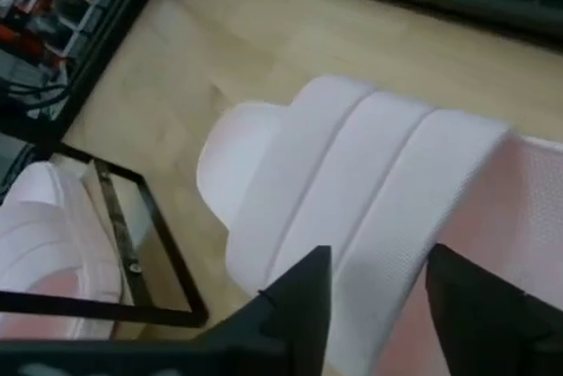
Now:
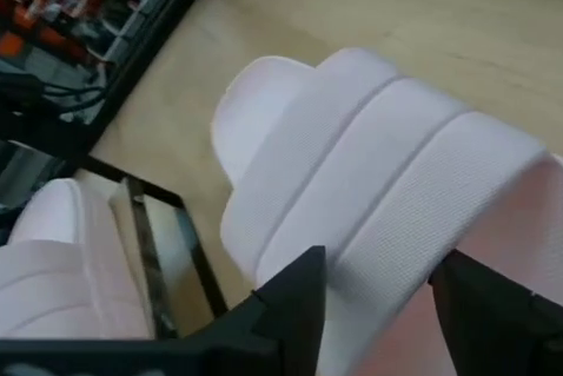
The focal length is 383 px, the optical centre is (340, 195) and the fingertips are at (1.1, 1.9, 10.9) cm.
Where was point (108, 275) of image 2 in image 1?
[85, 228]
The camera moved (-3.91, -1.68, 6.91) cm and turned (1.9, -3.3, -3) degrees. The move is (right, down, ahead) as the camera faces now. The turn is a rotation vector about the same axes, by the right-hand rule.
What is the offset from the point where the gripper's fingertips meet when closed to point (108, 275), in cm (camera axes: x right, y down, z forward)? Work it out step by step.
Same point in image 1: (85, 228)
Lens distortion: small
Without the rotation = (85, 228) rotated by (-1.9, 3.3, 3) degrees = (113, 227)
Disparity in y = 227 - 275 = -48 px
Pixels from centre = 227 - 195 = 32 px
Depth = (focal length * move down - pixels from centre * move ahead) / disparity = (383 * (-1.68) - 32 * 6.91) / (-48) = (-643.44 - 221.12) / (-48) = -864.56 / (-48) = 18.0 cm
Right of the camera = (x - centre x) * depth / focal length = (108 - 340) * 18.0 / 383 = -10.9 cm
Down from the camera = (y - centre y) * depth / focal length = (275 - 195) * 18.0 / 383 = 3.8 cm
From the fingertips = (right, down, depth) - fingertips = (-10.9, 3.8, 18.0) - (1.1, 1.9, 10.9) = (-12.0, 1.9, 7.1) cm
Is that point where the fingertips would close? no
